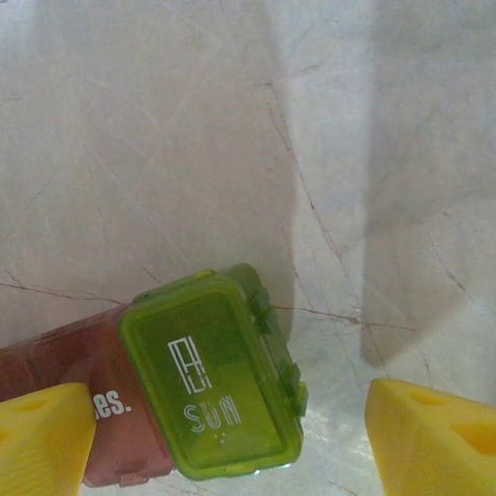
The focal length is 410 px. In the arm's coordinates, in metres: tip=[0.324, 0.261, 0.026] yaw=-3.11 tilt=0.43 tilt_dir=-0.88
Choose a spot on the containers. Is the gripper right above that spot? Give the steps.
Containers: at (205, 381)
Where the gripper would land: (226, 402)
Gap right in the image ≈ -0.002 m
Gap up in the image ≈ 0.009 m
Image right, in the arm's axes = (cos(yaw), sin(yaw)) = (cos(-3.11), sin(-3.11)) = (-1.000, -0.032)
Image up, in the arm's axes = (-sin(yaw), cos(yaw)) = (0.032, -1.000)
Move = gap right × image right + gap up × image up = -0.002 × (-1.000, -0.032) + 0.009 × (0.032, -1.000) = (0.002, -0.009) m
New position = tip + move = (0.324, 0.261) + (0.002, -0.009) = (0.326, 0.252) m
Distance to move = √(0.002² + (-0.009)²) = 0.009 m
Lined up (within 0.02 m)? 0.009 < 0.02, so yes
